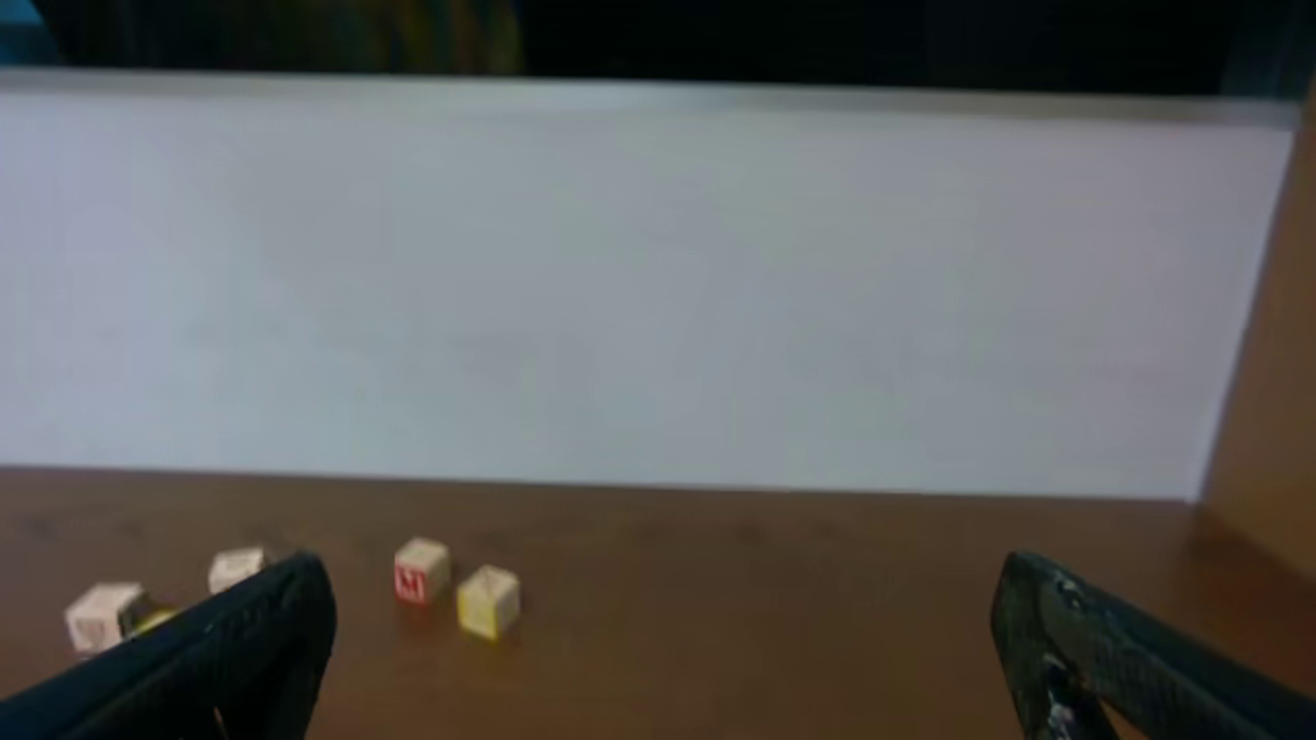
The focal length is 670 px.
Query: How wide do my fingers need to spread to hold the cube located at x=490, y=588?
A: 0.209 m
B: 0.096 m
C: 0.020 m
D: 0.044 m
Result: D: 0.044 m
